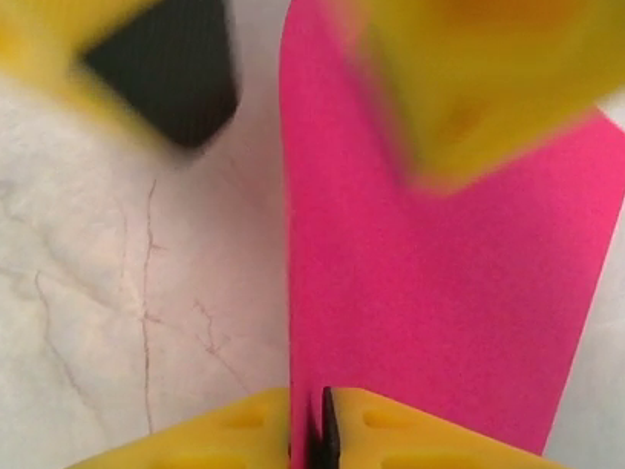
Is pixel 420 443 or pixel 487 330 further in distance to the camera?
pixel 487 330

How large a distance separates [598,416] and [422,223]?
0.059m

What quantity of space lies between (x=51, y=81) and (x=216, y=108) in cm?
2.3

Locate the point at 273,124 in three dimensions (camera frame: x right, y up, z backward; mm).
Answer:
(-9, 27, -144)

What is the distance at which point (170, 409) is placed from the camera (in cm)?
11.2

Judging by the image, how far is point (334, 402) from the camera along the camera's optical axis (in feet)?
0.279

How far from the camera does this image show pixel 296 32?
15.5 centimetres

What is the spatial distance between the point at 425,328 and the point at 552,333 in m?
0.035

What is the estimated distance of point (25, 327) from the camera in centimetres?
10.9

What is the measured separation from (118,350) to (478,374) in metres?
0.075

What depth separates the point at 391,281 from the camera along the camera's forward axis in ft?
0.441

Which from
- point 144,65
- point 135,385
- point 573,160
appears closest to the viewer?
point 144,65

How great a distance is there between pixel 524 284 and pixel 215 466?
0.098m

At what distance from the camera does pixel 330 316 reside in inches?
4.96

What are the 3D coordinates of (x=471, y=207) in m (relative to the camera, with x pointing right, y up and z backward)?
(0.040, 0.007, -0.150)

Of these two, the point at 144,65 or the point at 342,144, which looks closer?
the point at 144,65

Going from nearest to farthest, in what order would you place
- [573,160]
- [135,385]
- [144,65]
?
[144,65]
[135,385]
[573,160]

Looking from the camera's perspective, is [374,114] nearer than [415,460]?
No

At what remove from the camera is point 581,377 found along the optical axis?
0.143 meters

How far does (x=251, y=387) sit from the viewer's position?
11.8cm

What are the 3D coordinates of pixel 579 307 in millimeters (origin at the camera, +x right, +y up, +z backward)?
(66, -18, -151)

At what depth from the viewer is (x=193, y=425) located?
0.258 ft

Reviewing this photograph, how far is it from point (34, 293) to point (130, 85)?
0.059m
